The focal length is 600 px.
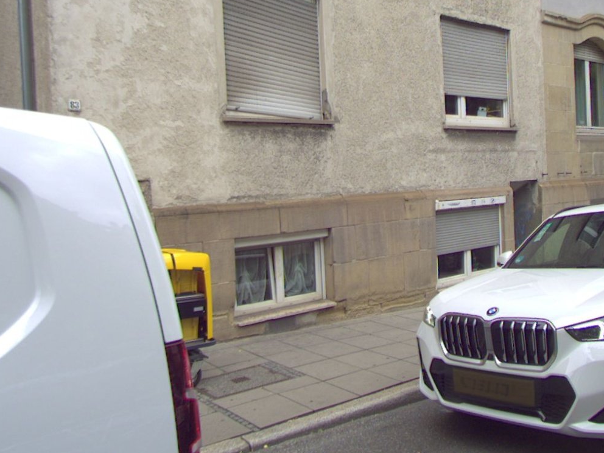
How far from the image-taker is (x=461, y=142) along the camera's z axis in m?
9.41

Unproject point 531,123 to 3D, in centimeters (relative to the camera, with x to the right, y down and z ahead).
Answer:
(415, -178, 1058)

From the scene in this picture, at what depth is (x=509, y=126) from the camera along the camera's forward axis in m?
10.1

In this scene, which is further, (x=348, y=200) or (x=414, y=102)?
(x=414, y=102)

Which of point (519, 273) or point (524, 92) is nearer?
point (519, 273)

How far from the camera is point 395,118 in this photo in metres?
8.52

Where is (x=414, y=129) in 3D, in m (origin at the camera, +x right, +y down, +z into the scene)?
(1.69, -1.37, 8.78)

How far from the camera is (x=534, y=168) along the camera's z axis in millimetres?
10650

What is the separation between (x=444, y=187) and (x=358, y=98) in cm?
207

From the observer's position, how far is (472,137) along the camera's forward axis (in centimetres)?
956

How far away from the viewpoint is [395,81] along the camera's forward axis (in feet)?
27.9

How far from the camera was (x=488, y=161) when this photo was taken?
32.2 feet

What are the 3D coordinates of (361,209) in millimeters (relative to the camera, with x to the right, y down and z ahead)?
(842, -222, 8090)

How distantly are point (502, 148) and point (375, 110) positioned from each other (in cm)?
298

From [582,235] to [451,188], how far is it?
3.51 metres

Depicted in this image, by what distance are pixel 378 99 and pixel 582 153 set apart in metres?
5.67

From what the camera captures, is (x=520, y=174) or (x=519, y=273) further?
(x=520, y=174)

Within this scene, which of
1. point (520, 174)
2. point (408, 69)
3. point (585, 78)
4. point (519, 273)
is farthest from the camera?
point (585, 78)

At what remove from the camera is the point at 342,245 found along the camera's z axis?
7.86 metres

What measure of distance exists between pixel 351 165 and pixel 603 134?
23.5 feet

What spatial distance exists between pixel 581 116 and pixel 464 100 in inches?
174

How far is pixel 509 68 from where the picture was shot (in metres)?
10.3

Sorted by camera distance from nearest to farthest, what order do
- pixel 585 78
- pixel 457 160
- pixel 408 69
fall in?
pixel 408 69, pixel 457 160, pixel 585 78
